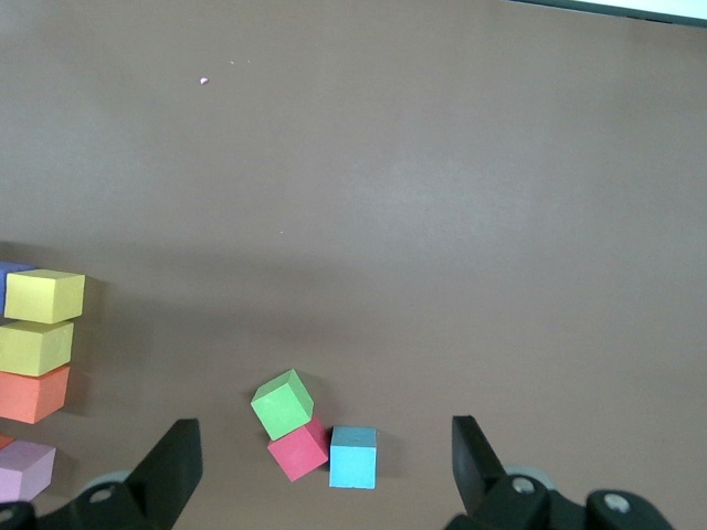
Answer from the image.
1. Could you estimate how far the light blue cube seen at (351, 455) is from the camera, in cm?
The depth is 57.2 cm.
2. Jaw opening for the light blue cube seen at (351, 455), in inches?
2.5 in, roughly.
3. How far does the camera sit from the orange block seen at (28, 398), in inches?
22.3 in.
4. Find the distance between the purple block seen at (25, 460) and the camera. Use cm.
58.9 cm or so.
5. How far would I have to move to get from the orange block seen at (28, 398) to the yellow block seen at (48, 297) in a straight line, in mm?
143 mm or so.
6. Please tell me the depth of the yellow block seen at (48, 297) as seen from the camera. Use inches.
Somewhere near 21.6 in.
